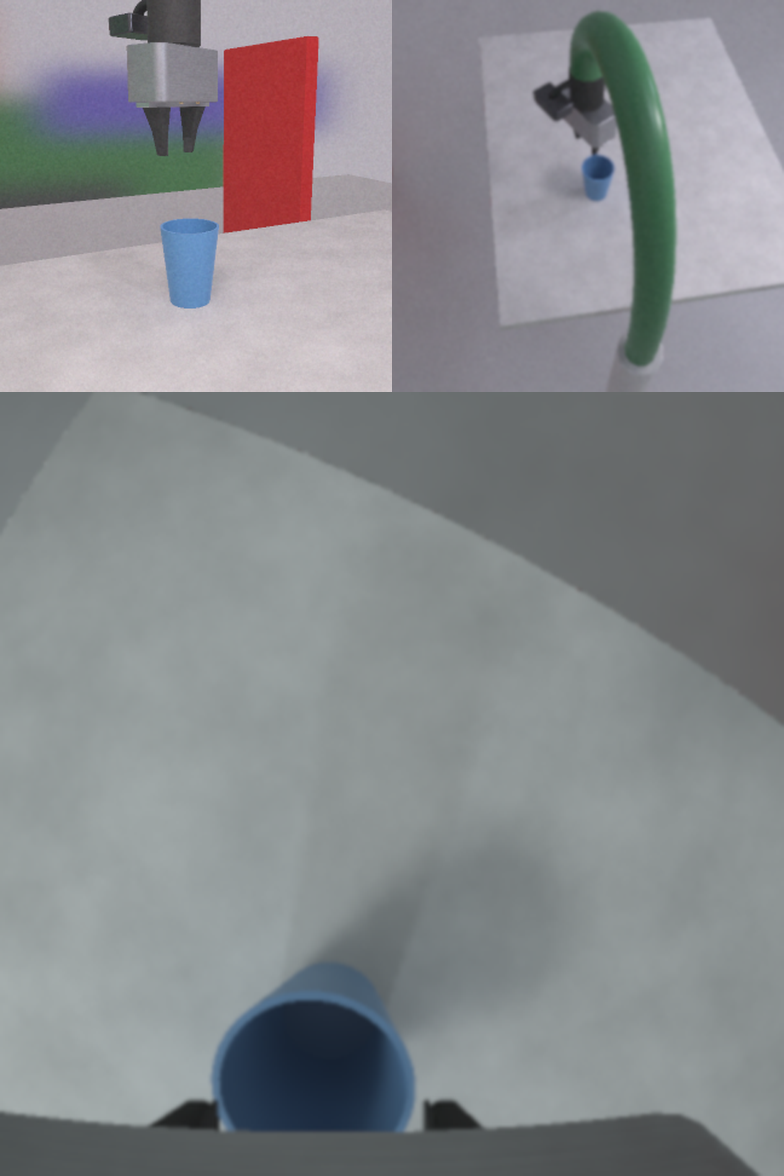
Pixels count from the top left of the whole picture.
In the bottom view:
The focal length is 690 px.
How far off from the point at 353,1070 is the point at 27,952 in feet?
0.60

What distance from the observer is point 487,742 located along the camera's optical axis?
332 millimetres

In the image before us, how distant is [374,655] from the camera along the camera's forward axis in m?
0.33

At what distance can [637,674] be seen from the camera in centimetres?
33.6

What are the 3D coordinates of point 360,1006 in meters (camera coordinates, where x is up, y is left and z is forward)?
(-0.076, 0.010, 0.227)

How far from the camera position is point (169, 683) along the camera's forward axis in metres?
0.33

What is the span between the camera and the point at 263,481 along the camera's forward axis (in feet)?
1.10

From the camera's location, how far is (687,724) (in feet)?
1.10

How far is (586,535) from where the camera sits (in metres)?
1.21

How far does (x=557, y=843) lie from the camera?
331 mm

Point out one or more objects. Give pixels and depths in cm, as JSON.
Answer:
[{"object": "cup", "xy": [314, 1060], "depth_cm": 31.4}]

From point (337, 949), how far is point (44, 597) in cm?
24.1

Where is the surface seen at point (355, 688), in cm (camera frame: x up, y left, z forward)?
(4.6, 1.7, 33.2)
